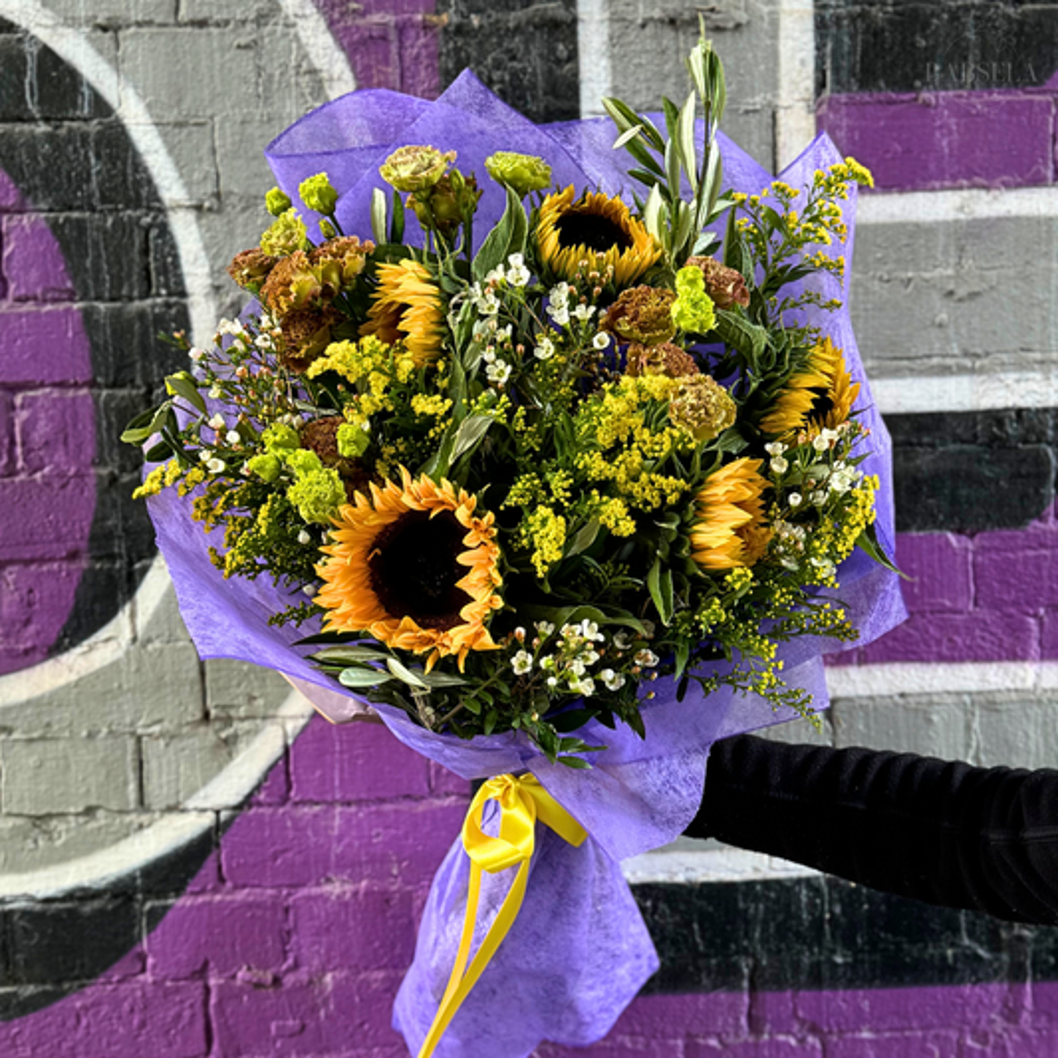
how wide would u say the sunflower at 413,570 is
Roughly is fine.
13 cm
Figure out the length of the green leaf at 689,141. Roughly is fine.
7 cm
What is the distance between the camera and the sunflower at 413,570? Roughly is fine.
84 cm
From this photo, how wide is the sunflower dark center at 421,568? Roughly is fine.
8 cm
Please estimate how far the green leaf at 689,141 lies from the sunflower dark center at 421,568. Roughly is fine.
36 cm
